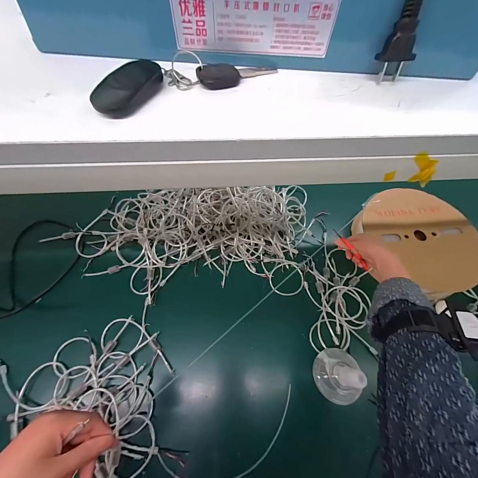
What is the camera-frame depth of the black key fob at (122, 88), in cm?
17.1
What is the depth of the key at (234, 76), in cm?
19.6
